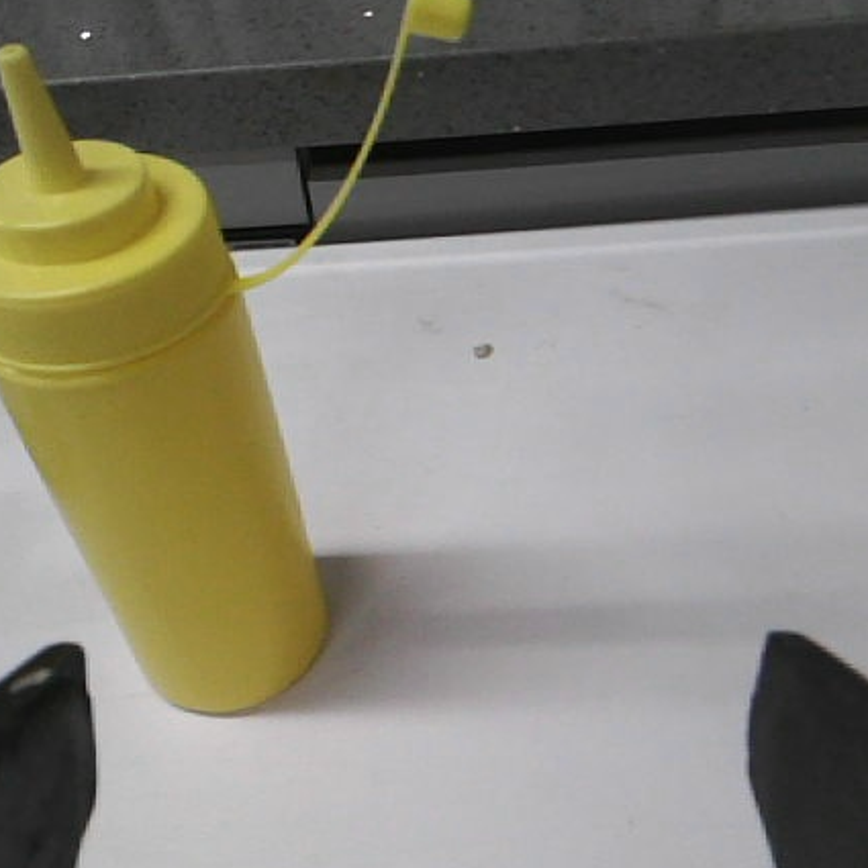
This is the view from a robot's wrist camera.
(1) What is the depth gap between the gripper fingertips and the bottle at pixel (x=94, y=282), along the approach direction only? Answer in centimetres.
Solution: 10.9 cm
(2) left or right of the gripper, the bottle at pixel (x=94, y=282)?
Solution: left
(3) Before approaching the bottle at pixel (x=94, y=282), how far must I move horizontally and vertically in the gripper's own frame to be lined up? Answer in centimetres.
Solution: 7.2 cm to the left, 2.8 cm up
